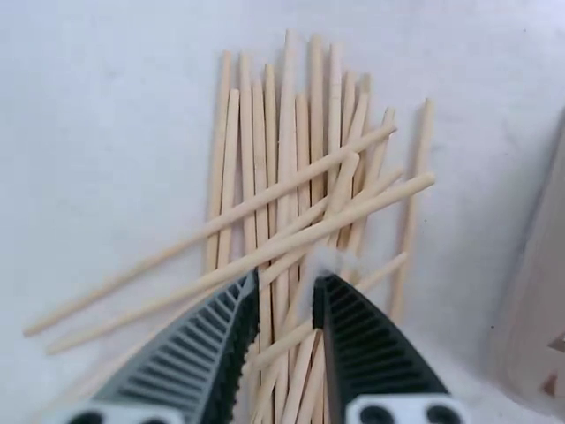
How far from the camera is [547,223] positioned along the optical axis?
0.541ft

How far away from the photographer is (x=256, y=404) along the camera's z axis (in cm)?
17.8

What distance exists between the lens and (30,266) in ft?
0.622

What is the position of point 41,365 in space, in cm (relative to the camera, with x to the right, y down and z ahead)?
(-11.6, 7.3, 19.1)

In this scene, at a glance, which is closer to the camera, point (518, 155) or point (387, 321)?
point (387, 321)

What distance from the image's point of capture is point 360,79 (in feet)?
0.590

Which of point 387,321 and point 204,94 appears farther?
point 204,94

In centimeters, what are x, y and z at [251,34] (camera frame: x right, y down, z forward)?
(-1.5, -8.1, 18.2)

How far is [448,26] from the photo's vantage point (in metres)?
0.178

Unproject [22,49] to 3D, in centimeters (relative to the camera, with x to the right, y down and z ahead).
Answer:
(-12.3, -7.7, 18.8)

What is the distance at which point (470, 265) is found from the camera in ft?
0.593

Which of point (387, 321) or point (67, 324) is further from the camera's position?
point (67, 324)

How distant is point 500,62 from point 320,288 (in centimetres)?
13.3

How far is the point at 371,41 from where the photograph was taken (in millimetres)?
179

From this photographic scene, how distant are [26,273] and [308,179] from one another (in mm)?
141

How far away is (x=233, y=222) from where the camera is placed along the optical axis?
0.599ft

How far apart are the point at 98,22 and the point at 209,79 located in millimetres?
59

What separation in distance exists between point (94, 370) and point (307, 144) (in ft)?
0.479

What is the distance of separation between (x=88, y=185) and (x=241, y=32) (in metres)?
0.100

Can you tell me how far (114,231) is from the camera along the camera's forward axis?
0.187 meters

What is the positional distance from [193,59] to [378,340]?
0.481 feet
